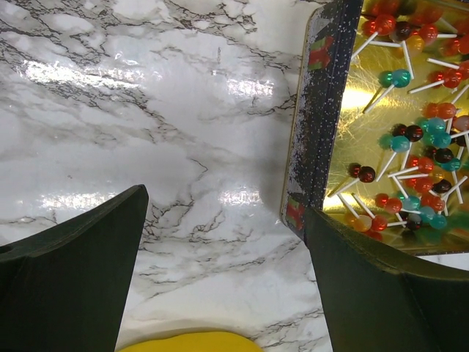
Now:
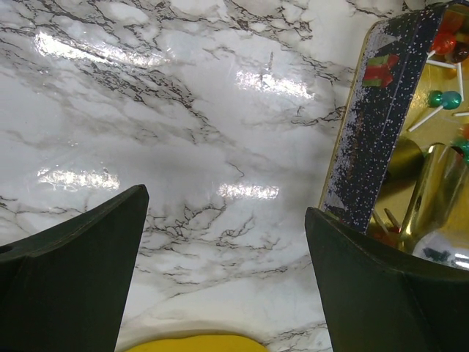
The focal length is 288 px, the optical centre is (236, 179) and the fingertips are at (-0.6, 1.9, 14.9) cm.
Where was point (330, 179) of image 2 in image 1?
[289, 166]
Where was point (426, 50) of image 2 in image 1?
[354, 28]
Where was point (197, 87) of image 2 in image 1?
[149, 88]
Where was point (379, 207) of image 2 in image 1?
[346, 192]
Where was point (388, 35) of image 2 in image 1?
[324, 19]
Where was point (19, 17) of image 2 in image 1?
out of view
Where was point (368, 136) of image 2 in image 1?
[316, 118]
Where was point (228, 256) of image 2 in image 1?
[202, 251]
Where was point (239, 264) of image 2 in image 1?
[215, 259]
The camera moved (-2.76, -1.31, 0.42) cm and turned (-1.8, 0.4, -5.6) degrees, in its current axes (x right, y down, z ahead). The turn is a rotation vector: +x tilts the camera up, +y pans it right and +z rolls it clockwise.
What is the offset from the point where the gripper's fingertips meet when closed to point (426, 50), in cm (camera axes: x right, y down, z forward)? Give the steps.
In image 1: (354, 28)
Lens distortion: small
With the camera's turn undone = (354, 28) rotated by (1.8, -0.4, 5.6) degrees = (368, 29)
Disparity in x = 368 - 426 = -58 px
Pixels from centre = 368 - 236 = 132 px
Depth = (focal length × move right - pixels from centre × move ahead) / disparity = (288 × (-2.76) - 132 × 0.42) / (-58) = (-794.88 - 55.44) / (-58) = -850.32 / (-58) = 14.7 cm
Right of the camera ≈ 9.8 cm
Down from the camera ≈ -6.7 cm
From the fingertips = (right, down, depth) - fingertips = (9.8, -6.7, 14.7) - (-0.6, 1.9, 14.9) = (10.4, -8.6, -0.2) cm
Between the fingers? no
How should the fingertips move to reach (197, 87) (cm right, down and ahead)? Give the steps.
In image 1: (149, 88)
Lens distortion: small
With the camera's turn undone = (149, 88) rotated by (1.8, -0.4, 5.6) degrees = (156, 69)
Disparity in x = 156 - 197 = -41 px
Pixels from centre = 156 - 236 = -80 px
Depth = (focal length × move right - pixels from centre × move ahead) / disparity = (288 × (-2.76) - (-80) × 0.42) / (-41) = (-794.88 - (-33.6)) / (-41) = -761.28 / (-41) = 18.6 cm
Right of the camera = (x - centre x) × depth / focal length = (197 - 236) × 18.6 / 288 = -2.5 cm
Down from the camera = (y - centre y) × depth / focal length = (87 - 179) × 18.6 / 288 = -5.9 cm
From the fingertips = (right, down, depth) - fingertips = (-2.5, -5.9, 18.6) - (-0.6, 1.9, 14.9) = (-1.9, -7.8, 3.7) cm
Between the fingers? no
